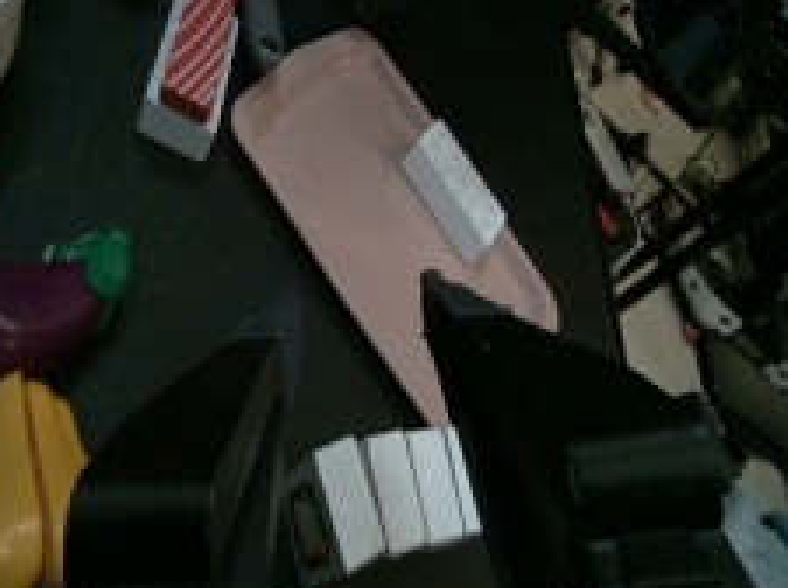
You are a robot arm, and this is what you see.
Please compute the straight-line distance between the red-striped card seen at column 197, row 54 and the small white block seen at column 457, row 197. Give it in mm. Estimated: 174 mm.
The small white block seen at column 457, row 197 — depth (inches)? Estimated at 14.1 in.
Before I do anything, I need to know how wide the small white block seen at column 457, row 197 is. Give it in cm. About 3.8 cm, judging by the image.
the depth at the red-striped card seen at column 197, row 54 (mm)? About 285 mm.
